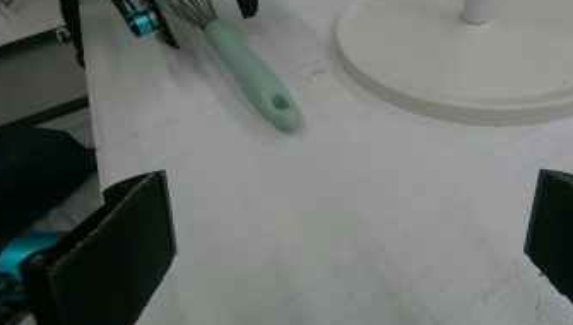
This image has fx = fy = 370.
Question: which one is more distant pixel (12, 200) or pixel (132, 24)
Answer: Pixel (12, 200).

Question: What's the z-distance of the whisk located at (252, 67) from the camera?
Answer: 25.1 cm.

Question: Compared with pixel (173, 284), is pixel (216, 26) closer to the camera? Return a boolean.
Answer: False

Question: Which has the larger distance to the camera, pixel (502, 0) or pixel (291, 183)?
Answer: Pixel (502, 0).

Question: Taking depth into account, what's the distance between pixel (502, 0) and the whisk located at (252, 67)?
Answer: 20.2 cm.

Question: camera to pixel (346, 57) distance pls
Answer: 26.4 cm.

